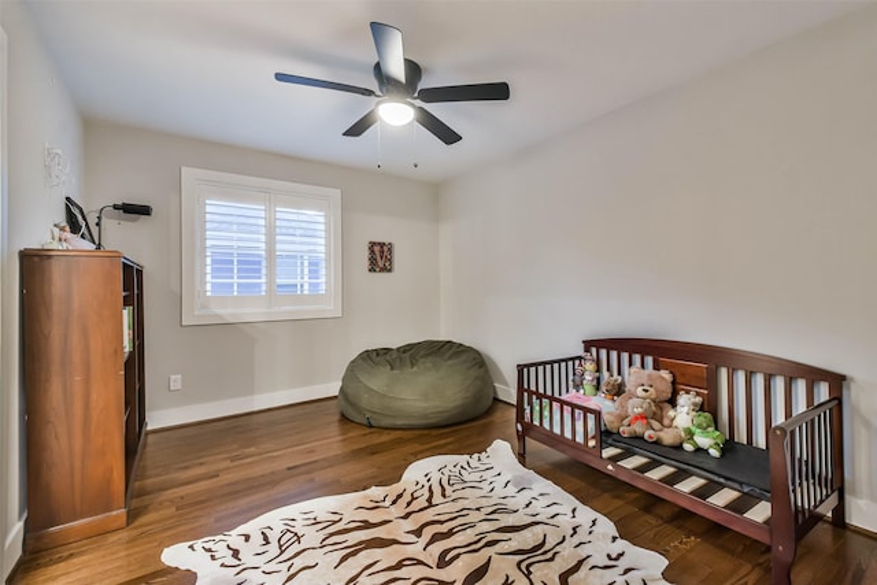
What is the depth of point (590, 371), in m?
2.887
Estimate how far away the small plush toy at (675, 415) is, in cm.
226.3
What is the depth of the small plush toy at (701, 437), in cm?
211.7
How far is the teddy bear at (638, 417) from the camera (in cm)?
232.4
